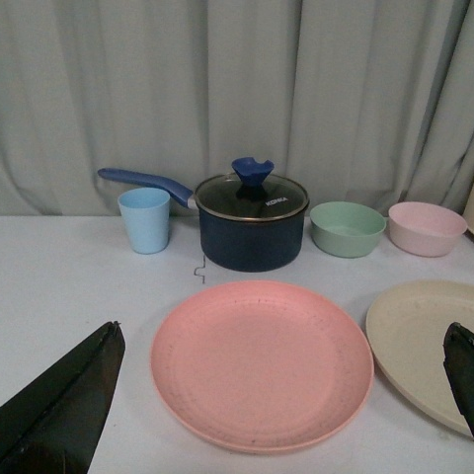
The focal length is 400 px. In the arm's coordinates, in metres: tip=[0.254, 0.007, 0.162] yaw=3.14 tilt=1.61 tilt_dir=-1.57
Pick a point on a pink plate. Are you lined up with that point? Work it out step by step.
Pink plate: at (263, 365)
Going straight down, the gripper lands: below the picture
Gap right in the picture ≈ 0.026 m
Gap up in the picture ≈ 0.235 m
Picture right, in the arm's axes = (cos(yaw), sin(yaw)) = (cos(3.14), sin(3.14)) = (-1.000, 0.002)
Picture up, in the arm's axes = (-sin(yaw), cos(yaw)) = (-0.002, -1.000)
Move = gap right × picture right + gap up × picture up = 0.026 × (-1.000, 0.002) + 0.235 × (-0.002, -1.000) = (-0.026, -0.235) m
Goal = tip + move = (0.254, 0.007) + (-0.026, -0.235) = (0.228, -0.228) m
Length of the move = √((-0.026)² + (-0.235)²) = 0.236 m
Lined up (within 0.02 m)? 0.236 ≥ 0.02, so no
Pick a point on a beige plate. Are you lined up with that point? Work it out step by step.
Beige plate: at (410, 318)
Going straight down, the gripper lands: below the picture
Gap right in the picture ≈ 0.210 m
Gap up in the picture ≈ 0.302 m
Picture right, in the arm's axes = (cos(yaw), sin(yaw)) = (cos(3.14), sin(3.14)) = (-1.000, 0.002)
Picture up, in the arm's axes = (-sin(yaw), cos(yaw)) = (-0.002, -1.000)
Move = gap right × picture right + gap up × picture up = 0.210 × (-1.000, 0.002) + 0.302 × (-0.002, -1.000) = (-0.211, -0.302) m
Goal = tip + move = (0.254, 0.007) + (-0.211, -0.302) = (0.043, -0.295) m
Length of the move = √((-0.211)² + (-0.302)²) = 0.368 m
Lined up (within 0.02 m)? 0.368 ≥ 0.02, so no
